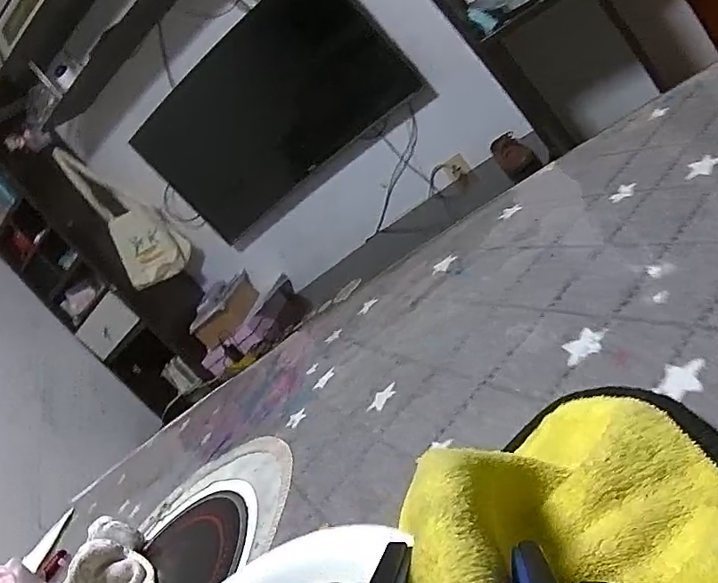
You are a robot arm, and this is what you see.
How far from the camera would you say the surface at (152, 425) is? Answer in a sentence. The z-distance from the camera to the surface at (152, 425) is 277.0 cm.
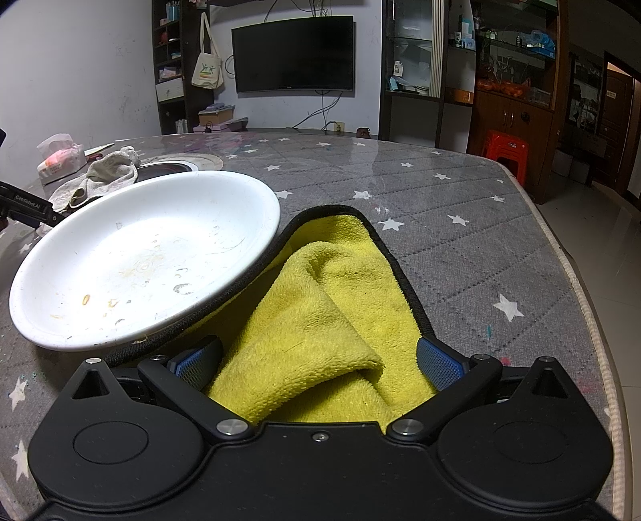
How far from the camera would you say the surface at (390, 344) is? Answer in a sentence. The z-distance from the camera to the surface at (390, 344) is 14.2 cm.
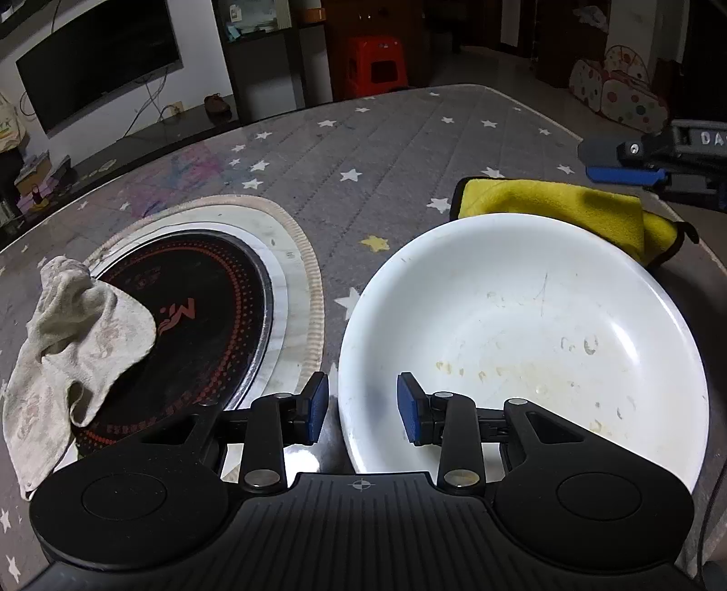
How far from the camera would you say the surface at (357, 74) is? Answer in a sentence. The z-distance from the camera to the surface at (357, 74) is 170.1 cm.
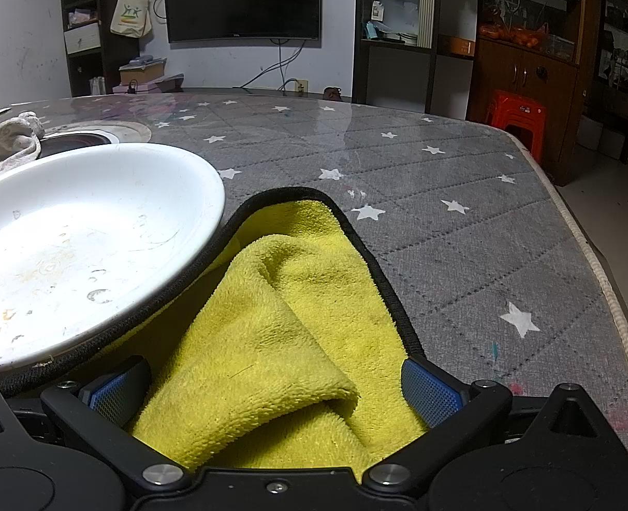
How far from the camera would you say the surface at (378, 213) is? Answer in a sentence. The z-distance from the camera to the surface at (378, 213) is 26.9 cm.
